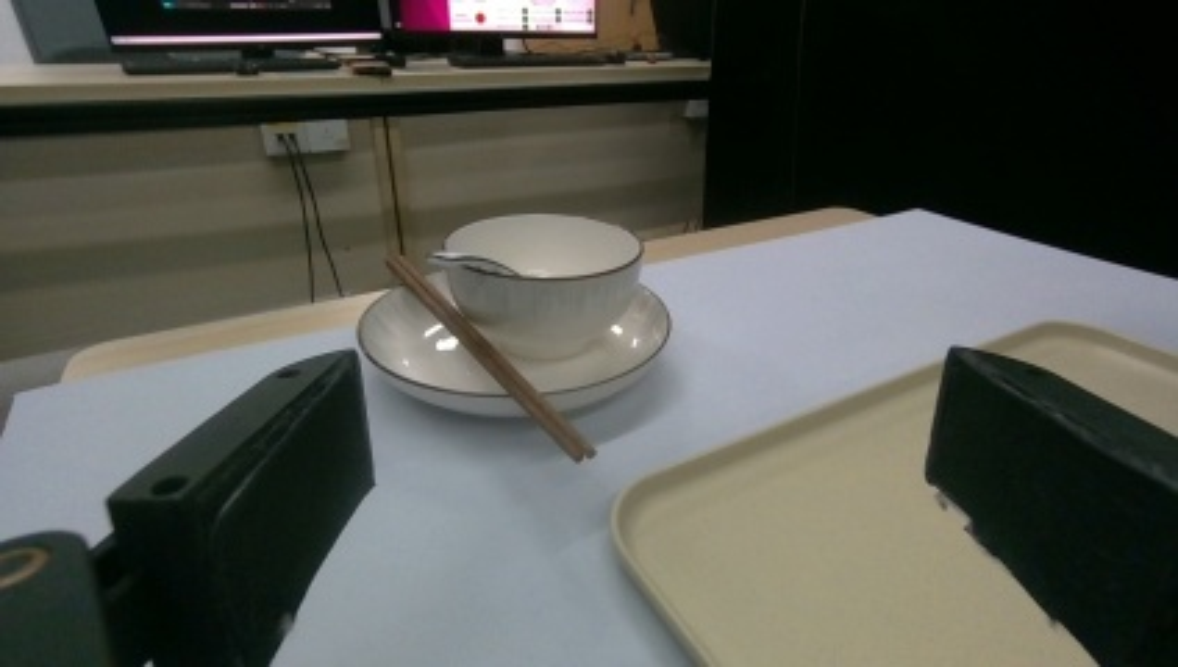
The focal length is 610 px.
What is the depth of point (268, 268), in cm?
133.1
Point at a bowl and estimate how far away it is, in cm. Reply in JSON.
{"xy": [545, 282], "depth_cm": 30.4}
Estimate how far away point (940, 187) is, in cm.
118.8
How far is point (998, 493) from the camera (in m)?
0.077
